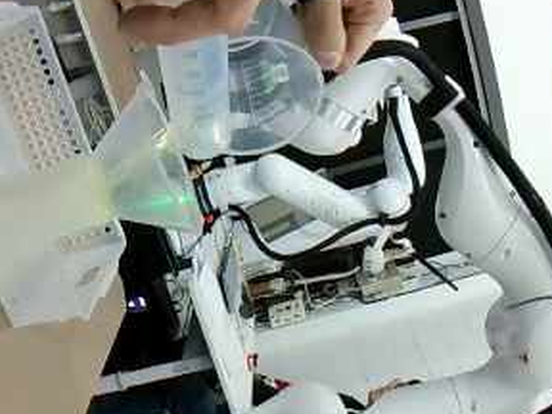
The image puts the surface at 123,48 at a depth of 2.0 meters.
The image puts the surface at 198,253 at a depth of 2.2 meters.
The image puts the surface at 303,309 at a depth of 5.3 meters.
The image puts the surface at 368,311 at a depth of 5.1 meters.
The image puts the surface at 108,244 at a depth of 0.7 meters.
The image puts the surface at 508,69 at a depth of 4.6 meters.
The surface at 368,311 and the surface at 522,8 sit about 2.4 meters from each other.
